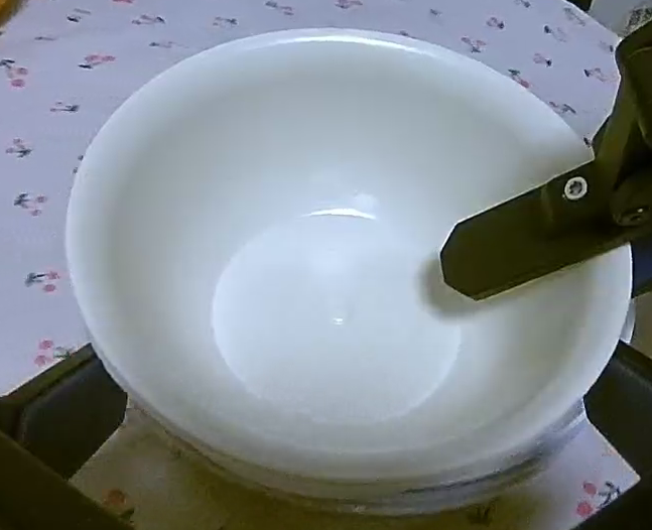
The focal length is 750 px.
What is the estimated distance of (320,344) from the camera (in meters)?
0.173

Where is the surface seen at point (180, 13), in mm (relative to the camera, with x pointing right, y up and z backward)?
(-79, 133, -379)

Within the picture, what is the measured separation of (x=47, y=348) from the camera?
22.9cm

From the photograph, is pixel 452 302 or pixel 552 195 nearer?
pixel 552 195

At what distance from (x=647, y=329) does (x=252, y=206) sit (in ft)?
0.545

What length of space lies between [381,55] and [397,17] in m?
0.246

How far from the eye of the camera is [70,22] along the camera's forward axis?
36.2cm

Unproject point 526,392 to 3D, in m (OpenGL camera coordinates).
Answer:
(0.038, -0.025, -0.139)

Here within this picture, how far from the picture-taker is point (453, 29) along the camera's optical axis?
40.8cm

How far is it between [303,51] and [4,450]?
4.95 inches

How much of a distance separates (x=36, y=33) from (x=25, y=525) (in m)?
0.338

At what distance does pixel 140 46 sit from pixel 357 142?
0.209 metres

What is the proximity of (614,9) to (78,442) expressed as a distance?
2.298 feet

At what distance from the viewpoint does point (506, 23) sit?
41.6 cm

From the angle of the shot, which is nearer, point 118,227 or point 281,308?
point 118,227

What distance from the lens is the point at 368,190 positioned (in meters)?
0.192

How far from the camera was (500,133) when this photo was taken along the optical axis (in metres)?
0.177

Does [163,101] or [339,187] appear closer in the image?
[163,101]

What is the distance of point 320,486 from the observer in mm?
112

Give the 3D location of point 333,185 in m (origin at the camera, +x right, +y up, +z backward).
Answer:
(0.002, 0.020, -0.191)

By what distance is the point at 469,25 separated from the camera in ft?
1.350
